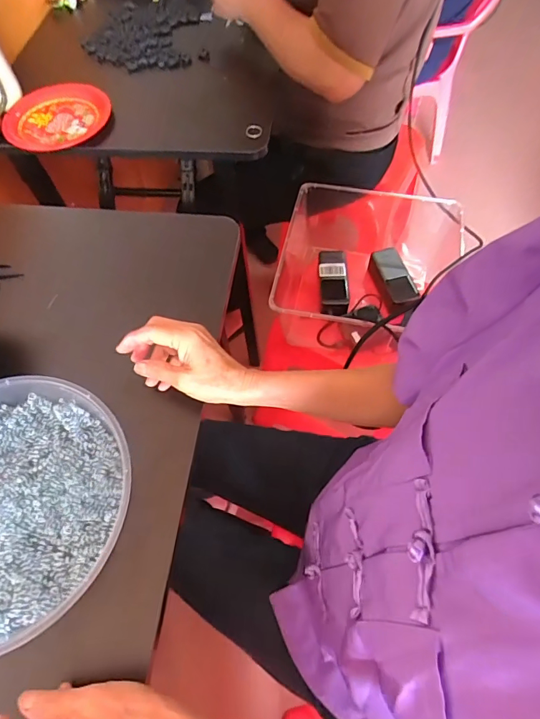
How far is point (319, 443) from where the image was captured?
0.61m

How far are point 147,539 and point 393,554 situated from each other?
0.760 feet

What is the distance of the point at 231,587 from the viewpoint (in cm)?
52.0

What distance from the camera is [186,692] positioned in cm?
103.1

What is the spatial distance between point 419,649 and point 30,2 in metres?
1.26

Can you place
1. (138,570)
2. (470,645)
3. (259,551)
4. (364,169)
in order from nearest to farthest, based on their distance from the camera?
(470,645) → (138,570) → (259,551) → (364,169)

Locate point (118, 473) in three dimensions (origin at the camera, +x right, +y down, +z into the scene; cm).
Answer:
(-14.4, 10.8, 40.3)

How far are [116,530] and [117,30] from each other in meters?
0.91

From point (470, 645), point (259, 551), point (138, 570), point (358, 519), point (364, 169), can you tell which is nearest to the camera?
point (470, 645)

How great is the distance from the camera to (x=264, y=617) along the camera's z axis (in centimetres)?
50.0

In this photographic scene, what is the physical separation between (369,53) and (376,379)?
607 mm

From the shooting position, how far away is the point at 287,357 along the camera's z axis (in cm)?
91.9

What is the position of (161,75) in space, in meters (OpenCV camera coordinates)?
(-0.196, -0.512, 0.761)

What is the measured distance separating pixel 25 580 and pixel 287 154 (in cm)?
84.1

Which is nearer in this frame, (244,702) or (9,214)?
(9,214)

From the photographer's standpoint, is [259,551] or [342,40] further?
[342,40]

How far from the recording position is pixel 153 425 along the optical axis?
0.45m

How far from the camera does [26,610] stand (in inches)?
13.97

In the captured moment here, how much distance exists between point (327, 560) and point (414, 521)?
17.4cm

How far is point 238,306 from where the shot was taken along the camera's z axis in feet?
4.01

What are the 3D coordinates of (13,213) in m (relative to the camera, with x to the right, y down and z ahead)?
(-0.347, -0.198, 0.573)

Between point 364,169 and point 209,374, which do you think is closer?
point 209,374

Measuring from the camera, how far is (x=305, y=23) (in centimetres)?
64.6
